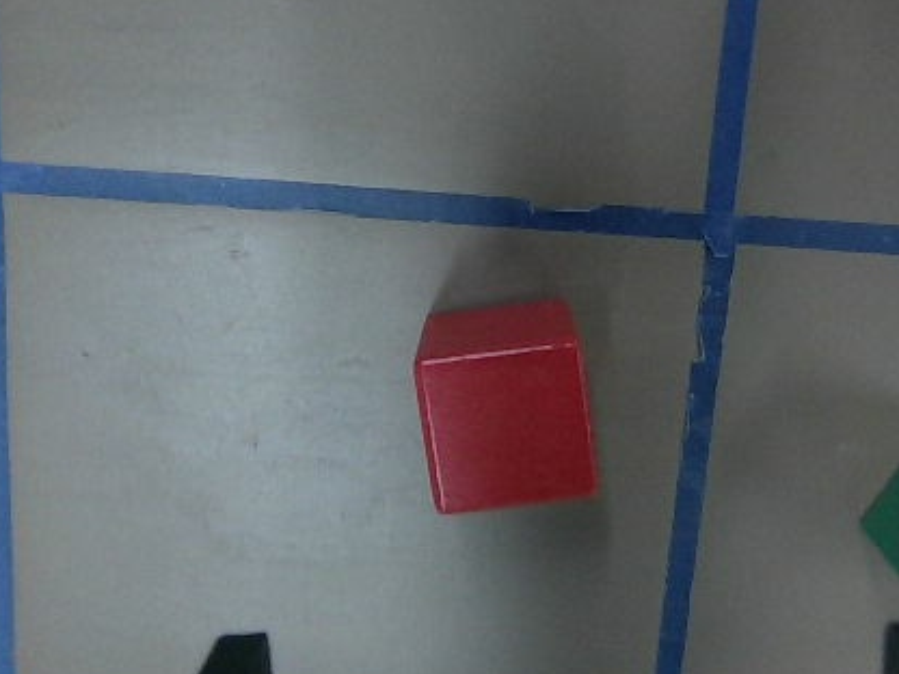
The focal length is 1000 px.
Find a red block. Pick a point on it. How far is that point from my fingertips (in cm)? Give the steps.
Where the fingertips would meet: pixel (569, 650), depth ≈ 16.0 cm
Red block: pixel (498, 372), depth ≈ 28.0 cm
Ahead = object depth - fingertip depth = 28.0 - 16.0 = 12.0 cm
Right of the fingertips ≈ -1.1 cm
Down from the fingertips ≈ -3.5 cm
Total distance = sqrt(ahead^2 + right^2 + down^2) = sqrt(12.0^2 + (-1.1)^2 + (-3.5)^2) = 12.5 cm
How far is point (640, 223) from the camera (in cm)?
32.4
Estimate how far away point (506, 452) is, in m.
0.28
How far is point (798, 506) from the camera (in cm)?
34.7
